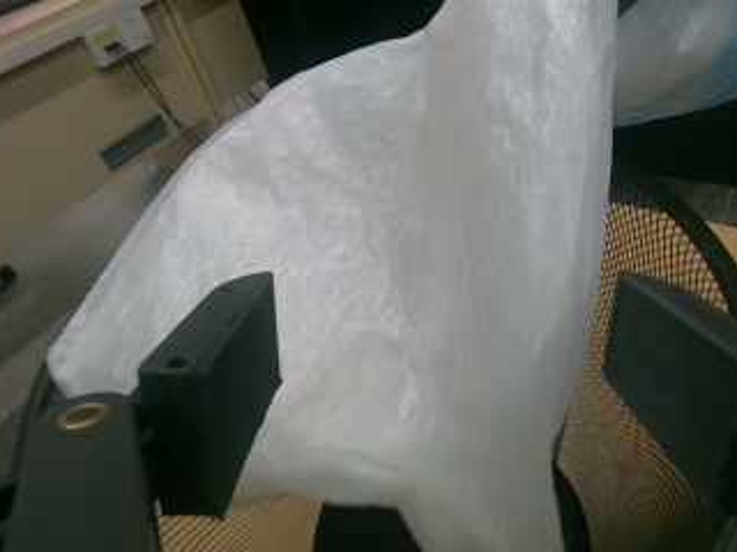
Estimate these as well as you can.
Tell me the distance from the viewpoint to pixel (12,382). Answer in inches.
54.9 in

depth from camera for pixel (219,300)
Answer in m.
0.093 m

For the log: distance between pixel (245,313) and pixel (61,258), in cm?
197.6 cm

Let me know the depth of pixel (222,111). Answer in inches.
64.5 in

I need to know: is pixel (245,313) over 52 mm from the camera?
yep

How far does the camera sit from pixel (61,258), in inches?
69.6 in

